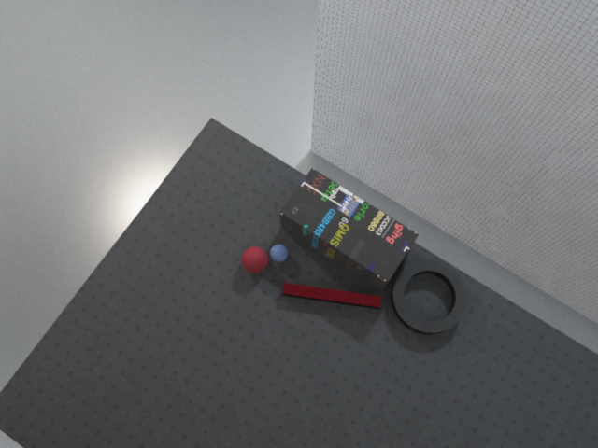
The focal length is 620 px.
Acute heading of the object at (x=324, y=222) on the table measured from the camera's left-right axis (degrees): 34
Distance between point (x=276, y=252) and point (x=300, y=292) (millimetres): 70
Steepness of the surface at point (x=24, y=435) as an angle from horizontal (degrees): 0
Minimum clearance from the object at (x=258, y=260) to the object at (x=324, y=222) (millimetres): 50
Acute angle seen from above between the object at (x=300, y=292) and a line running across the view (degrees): 8
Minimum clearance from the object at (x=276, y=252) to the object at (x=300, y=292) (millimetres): 34
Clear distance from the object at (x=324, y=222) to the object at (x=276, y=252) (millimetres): 26
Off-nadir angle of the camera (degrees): 17
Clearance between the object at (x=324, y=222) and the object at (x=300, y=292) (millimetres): 11
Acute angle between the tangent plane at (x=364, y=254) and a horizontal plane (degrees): 0
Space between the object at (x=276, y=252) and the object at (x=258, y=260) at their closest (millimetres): 5
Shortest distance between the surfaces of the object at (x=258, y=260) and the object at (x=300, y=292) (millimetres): 36
